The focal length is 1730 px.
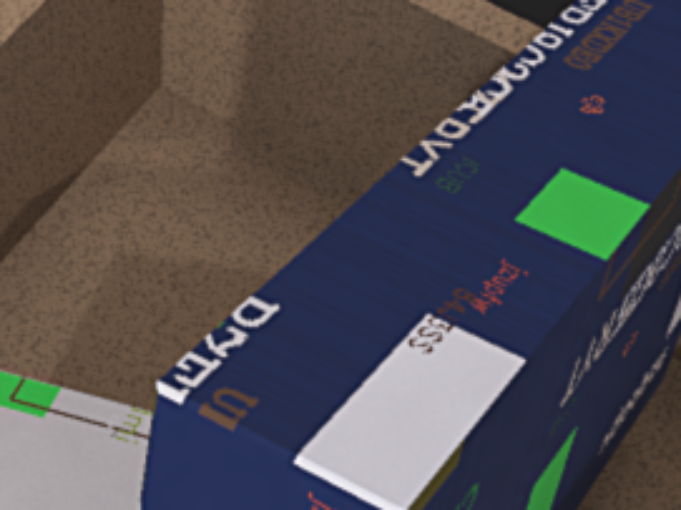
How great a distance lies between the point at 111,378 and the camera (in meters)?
0.398

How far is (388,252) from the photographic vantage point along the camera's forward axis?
25.3 centimetres

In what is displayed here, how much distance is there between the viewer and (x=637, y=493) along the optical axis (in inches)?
15.55

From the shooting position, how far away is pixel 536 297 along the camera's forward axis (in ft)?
0.822
